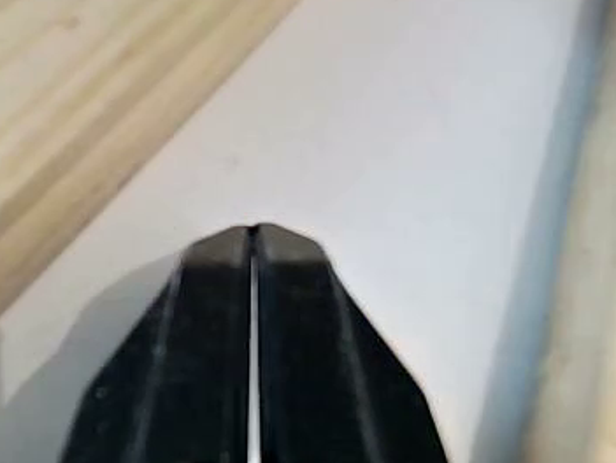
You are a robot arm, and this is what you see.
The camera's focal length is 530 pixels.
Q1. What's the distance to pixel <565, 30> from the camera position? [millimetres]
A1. About 169 millimetres from the camera.

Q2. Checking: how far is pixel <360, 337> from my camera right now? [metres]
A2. The depth is 0.069 metres.

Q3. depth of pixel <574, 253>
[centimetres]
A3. Roughly 12.8 centimetres.

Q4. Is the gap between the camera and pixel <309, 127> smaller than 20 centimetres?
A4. Yes.

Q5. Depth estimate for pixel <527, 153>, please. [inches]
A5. The camera is 5.6 inches from pixel <527, 153>.

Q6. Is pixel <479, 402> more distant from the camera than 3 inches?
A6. Yes.

